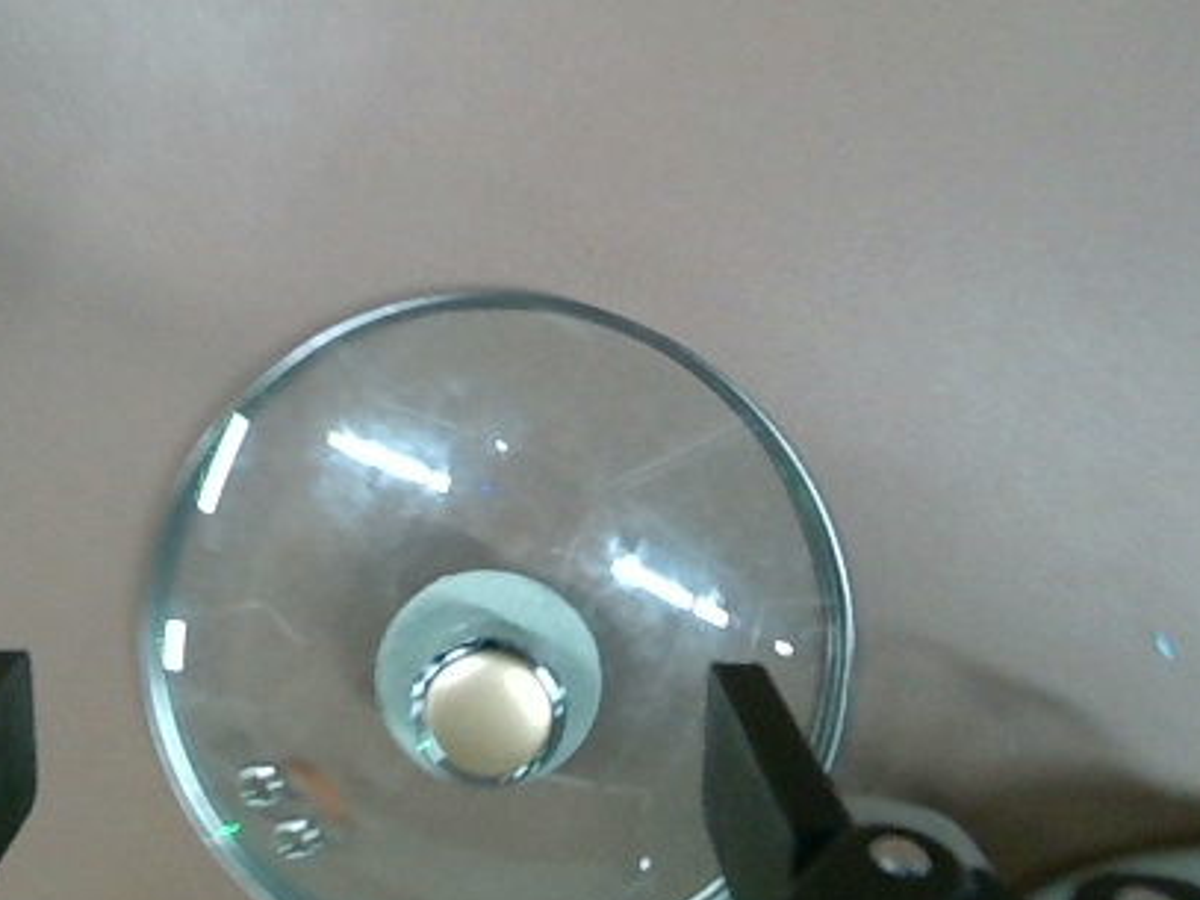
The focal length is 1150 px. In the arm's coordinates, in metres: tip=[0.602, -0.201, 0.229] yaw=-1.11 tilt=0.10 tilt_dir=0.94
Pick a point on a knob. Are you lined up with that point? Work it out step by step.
Knob: at (493, 712)
Spot straight below the gripper: (446, 471)
Offset right in the picture ~ 0.015 m
Offset up in the picture ~ -0.061 m
Picture right, in the arm's axes = (cos(yaw), sin(yaw)) = (cos(-1.11), sin(-1.11)) = (0.445, -0.896)
Picture up, in the arm's axes = (-sin(yaw), cos(yaw)) = (0.896, 0.445)
Move = offset right * picture right + offset up * picture up = 0.015 * (0.445, -0.896) + (-0.061) * (0.896, 0.445) = (-0.048, -0.041) m
New position = tip + move = (0.602, -0.201) + (-0.048, -0.041) = (0.554, -0.242) m
Distance to move = sqrt((-0.048)**2 + (-0.041)**2) = 0.063 m
Lined up (within 0.02 m)? 0.063 >= 0.02, so no
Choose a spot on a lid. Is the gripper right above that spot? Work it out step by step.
Lid: at (375, 452)
Spot straight below the gripper: (446, 471)
Offset right in the picture ~ -0.024 m
Offset up in the picture ~ 0.006 m
Picture right, in the arm's axes = (cos(yaw), sin(yaw)) = (cos(-1.11), sin(-1.11)) = (0.445, -0.896)
Picture up, in the arm's axes = (-sin(yaw), cos(yaw)) = (0.896, 0.445)
Move = offset right * picture right + offset up * picture up = -0.024 * (0.445, -0.896) + 0.006 * (0.896, 0.445) = (-0.005, 0.024) m
New position = tip + move = (0.602, -0.201) + (-0.005, 0.024) = (0.597, -0.177) m
Distance to move = sqrt((-0.005)**2 + 0.024**2) = 0.025 m
Lined up (within 0.02 m)? 0.025 >= 0.02, so no
